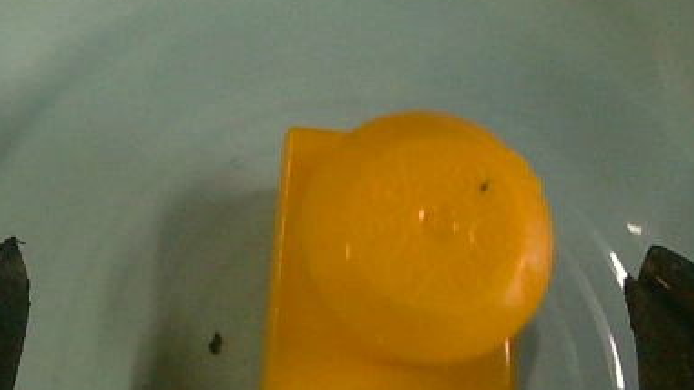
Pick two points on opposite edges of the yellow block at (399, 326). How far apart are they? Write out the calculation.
Real size: about 2.8 cm
Opposite edges: (266, 326), (523, 326)
Size in pixels = 523 - 266 = 257 px
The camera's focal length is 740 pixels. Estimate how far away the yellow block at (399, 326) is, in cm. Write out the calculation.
Depth = focal length * real size / size in pixels = 740 * 2.8 / 257 = 8.1 cm
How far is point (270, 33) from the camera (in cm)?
13.9
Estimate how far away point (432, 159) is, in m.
0.079
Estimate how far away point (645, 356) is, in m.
0.094
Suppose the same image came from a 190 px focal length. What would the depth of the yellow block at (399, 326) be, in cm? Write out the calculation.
Depth = focal length * real size / size in pixels = 190 * 2.8 / 257 = 2.1 cm
